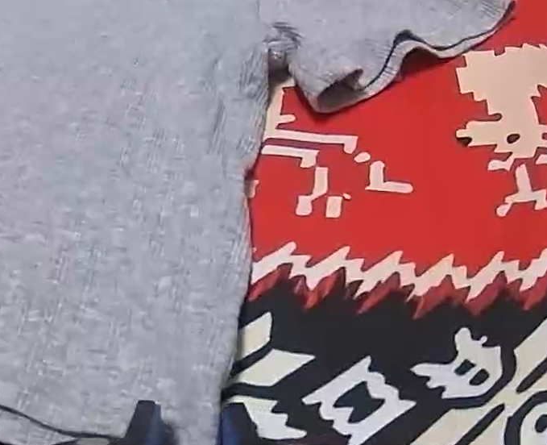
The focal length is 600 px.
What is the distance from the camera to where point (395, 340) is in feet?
0.612

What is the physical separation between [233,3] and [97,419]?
0.219m

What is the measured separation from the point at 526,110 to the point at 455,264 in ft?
0.312

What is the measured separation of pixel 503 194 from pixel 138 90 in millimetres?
156

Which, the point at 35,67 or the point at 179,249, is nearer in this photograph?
the point at 179,249

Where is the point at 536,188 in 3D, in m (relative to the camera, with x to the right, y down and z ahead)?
(0.105, -0.015, 0.222)

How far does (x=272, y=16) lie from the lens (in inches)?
11.28

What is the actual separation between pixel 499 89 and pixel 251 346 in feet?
0.548

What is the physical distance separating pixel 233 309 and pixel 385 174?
0.084m

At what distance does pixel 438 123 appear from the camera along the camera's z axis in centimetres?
24.6

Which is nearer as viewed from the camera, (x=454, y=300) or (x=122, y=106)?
(x=454, y=300)

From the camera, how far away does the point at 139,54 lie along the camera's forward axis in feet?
0.872

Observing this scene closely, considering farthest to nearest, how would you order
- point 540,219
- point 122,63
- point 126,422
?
point 122,63, point 540,219, point 126,422

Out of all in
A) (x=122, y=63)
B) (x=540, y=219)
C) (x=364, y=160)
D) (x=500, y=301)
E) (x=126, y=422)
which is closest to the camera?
(x=126, y=422)

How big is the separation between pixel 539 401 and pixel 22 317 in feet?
0.556

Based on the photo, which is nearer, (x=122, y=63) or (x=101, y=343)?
(x=101, y=343)

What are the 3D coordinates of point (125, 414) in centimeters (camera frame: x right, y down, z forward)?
(-4.3, 5.6, 16.4)

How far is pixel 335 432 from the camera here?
0.168 meters

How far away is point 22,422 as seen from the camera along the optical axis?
0.546 feet

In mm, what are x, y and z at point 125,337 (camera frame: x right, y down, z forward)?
(-46, 36, 181)

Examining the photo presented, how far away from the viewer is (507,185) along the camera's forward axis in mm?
223

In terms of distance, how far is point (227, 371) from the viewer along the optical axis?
0.176 metres

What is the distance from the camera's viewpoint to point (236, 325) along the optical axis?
183 millimetres
